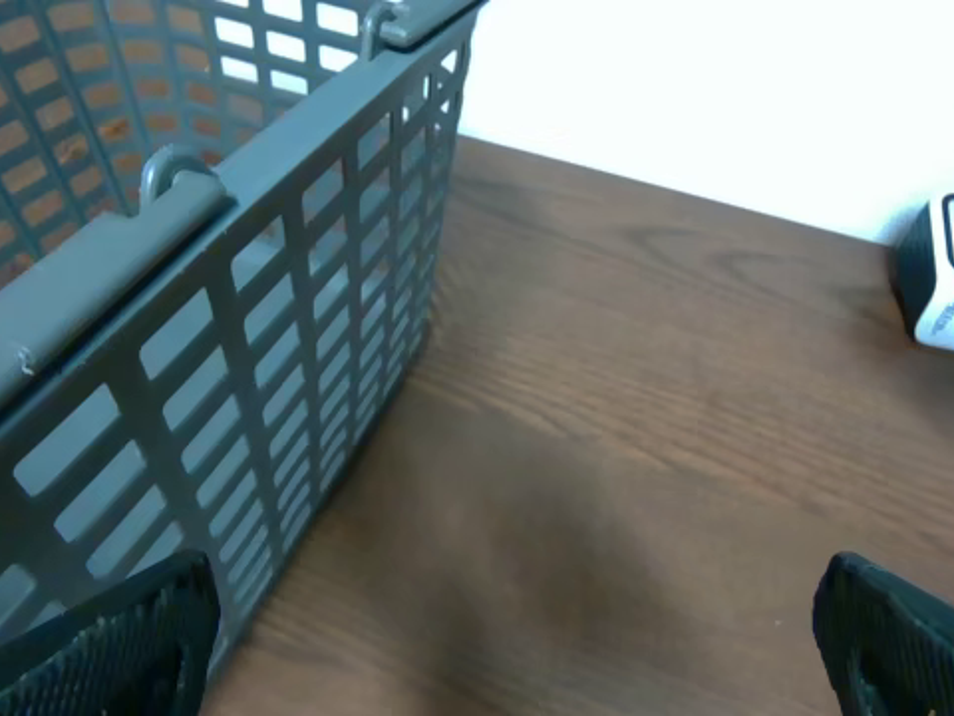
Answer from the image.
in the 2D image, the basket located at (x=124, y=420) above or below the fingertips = above
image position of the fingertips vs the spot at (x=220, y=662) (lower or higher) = higher
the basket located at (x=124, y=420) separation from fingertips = 11 cm
